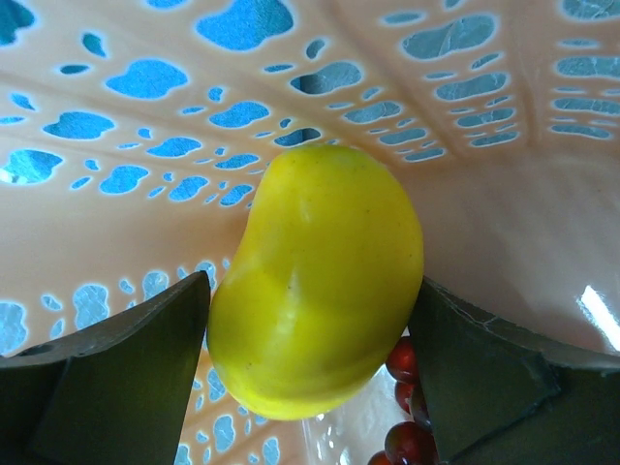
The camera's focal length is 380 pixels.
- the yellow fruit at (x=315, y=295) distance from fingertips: 5.0 cm
